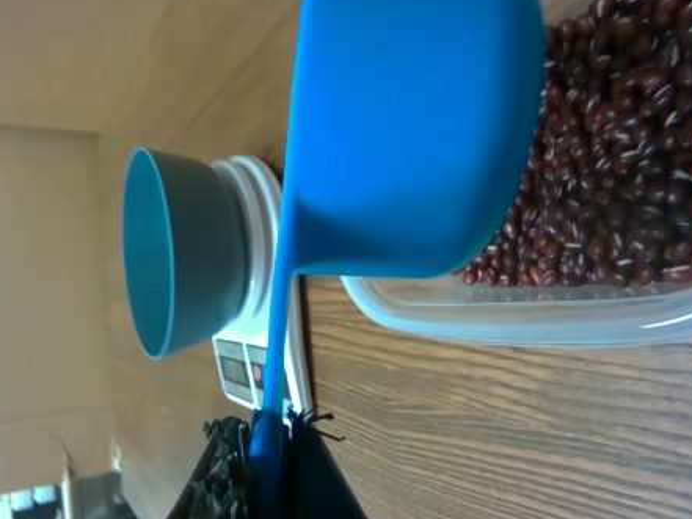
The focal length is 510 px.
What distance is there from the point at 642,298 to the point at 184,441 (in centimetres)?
63.9

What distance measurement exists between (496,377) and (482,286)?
0.176 ft

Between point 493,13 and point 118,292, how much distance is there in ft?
3.386

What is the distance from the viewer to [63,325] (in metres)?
1.057

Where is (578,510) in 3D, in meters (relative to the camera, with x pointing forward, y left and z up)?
(0.223, -0.095, -0.104)

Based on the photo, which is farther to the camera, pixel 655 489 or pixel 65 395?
pixel 65 395

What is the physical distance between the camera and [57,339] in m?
1.047

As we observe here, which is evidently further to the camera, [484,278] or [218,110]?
[218,110]

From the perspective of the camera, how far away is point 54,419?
40.79 inches

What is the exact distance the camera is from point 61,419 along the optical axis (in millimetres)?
1047

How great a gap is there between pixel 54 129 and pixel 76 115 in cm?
11.4

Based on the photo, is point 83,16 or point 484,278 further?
point 83,16

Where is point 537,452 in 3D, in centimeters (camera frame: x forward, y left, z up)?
(23.7, -8.4, -8.6)

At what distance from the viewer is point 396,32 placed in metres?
0.100

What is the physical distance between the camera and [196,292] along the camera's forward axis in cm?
33.7

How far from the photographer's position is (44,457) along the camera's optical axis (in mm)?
1022

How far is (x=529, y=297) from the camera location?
207 mm

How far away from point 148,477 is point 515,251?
2.823 feet

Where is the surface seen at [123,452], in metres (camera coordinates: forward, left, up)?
(1.034, 0.475, -0.414)

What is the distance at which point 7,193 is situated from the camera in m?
0.996

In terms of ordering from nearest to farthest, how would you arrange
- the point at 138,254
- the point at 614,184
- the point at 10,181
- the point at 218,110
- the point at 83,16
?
the point at 614,184, the point at 138,254, the point at 218,110, the point at 83,16, the point at 10,181

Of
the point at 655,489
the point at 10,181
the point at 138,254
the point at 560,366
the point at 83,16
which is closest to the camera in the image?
the point at 655,489

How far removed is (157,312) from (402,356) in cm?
24.6
